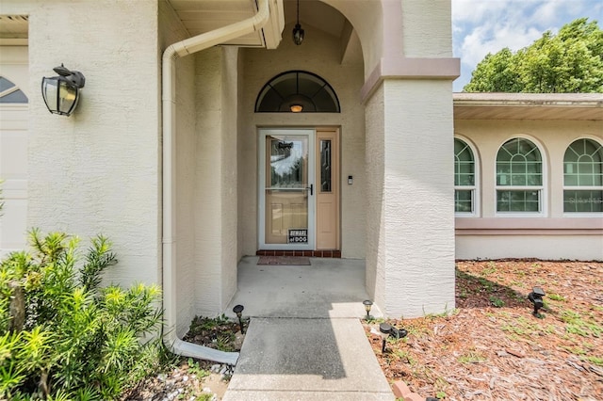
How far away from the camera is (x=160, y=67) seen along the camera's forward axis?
7.41 feet

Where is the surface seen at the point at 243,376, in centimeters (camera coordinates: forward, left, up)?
(207, 47, -142)

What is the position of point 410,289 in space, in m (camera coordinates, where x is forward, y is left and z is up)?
(2.87, -1.21, -0.99)

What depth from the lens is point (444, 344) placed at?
241cm

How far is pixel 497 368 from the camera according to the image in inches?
82.3

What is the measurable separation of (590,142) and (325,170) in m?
5.18

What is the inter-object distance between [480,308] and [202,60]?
4.27 metres

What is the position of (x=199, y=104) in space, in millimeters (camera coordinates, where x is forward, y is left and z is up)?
(2920, 1159, 1085)

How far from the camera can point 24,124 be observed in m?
2.60

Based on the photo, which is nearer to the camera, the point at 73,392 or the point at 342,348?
the point at 73,392

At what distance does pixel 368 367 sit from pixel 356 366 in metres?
0.10

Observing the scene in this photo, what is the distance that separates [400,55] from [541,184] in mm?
4437

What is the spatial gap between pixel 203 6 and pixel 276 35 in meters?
0.78

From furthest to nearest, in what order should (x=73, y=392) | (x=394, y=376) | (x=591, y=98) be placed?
(x=591, y=98)
(x=394, y=376)
(x=73, y=392)

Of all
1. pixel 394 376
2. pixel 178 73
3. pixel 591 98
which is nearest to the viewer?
pixel 394 376

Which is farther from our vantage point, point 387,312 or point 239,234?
point 239,234

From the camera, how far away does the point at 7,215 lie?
8.46 feet

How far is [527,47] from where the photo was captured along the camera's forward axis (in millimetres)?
16562

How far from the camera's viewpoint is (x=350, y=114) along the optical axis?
5.09 m

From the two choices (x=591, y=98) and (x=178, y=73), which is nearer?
(x=178, y=73)

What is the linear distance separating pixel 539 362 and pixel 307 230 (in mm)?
3821

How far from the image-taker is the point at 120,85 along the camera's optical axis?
2.22 metres

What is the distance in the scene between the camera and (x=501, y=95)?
14.1ft
